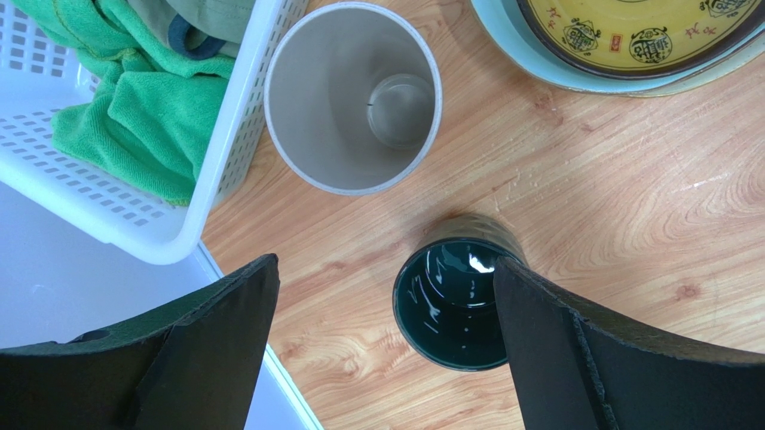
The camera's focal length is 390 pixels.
Input: If the items were listed from top to bottom as they appear in the image, would the beige tumbler at <352, 96> come after the dark green mug at <449, 305>?
Output: No
Input: Sorting the image centre and the green cloth at <125, 117> by x ascending, which comes first, the centre or the object?
Output: The object
